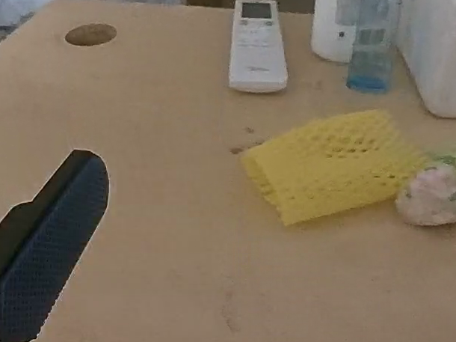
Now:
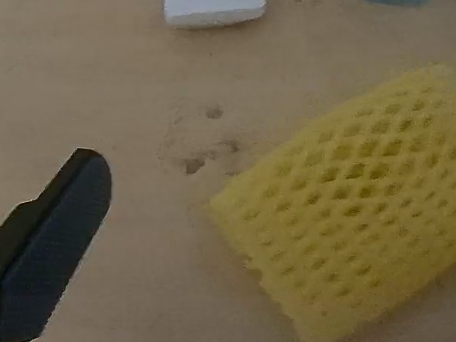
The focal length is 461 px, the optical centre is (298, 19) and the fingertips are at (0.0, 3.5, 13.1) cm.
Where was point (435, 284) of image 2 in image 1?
[361, 208]
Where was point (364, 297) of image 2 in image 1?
[321, 203]
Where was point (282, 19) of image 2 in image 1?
[297, 93]
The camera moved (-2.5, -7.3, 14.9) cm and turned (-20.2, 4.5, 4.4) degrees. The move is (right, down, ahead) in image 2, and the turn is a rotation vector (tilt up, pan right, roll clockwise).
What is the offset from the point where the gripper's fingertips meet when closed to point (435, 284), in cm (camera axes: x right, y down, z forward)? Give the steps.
Match in image 1: (361, 208)
Lens distortion: too large to triangulate
Depth ≈ 13.7 cm
Right of the camera ≈ 4.8 cm
Down from the camera ≈ 9.3 cm
Offset = (right, down, depth) - fingertips = (4.8, 9.3, 13.7) - (0.0, 3.5, 13.1) = (4.8, 5.8, 0.6) cm
Between the fingers? no
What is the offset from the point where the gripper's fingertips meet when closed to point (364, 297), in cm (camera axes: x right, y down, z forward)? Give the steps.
Match in image 1: (321, 203)
Lens distortion: too large to triangulate
Depth ≈ 11.8 cm
Right of the camera ≈ 1.9 cm
Down from the camera ≈ 8.2 cm
Offset = (right, down, depth) - fingertips = (1.9, 8.2, 11.8) - (0.0, 3.5, 13.1) = (1.9, 4.7, -1.3) cm
Between the fingers? no
